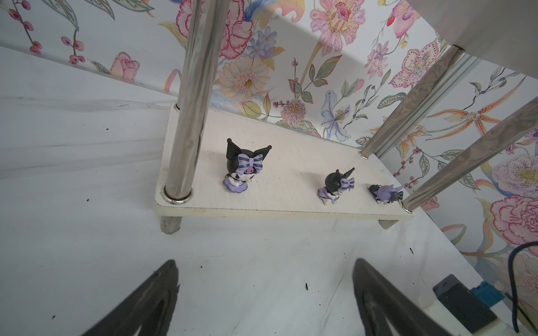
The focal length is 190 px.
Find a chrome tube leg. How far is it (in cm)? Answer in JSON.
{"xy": [199, 78], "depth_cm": 12.3}
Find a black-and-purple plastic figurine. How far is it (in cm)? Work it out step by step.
Pixel: (337, 182)
Opposite edges: (320, 198), (351, 173)
Size in the image = √((351 − 320)² + (198 − 173)²) = 40 px
Actual size ≈ 6.0 cm
Depth = focal length × actual size / size in the image = 190 × 6.0 / 40 = 28.5 cm
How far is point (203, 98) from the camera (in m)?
0.13
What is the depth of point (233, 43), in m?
0.45
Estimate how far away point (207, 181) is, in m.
0.23
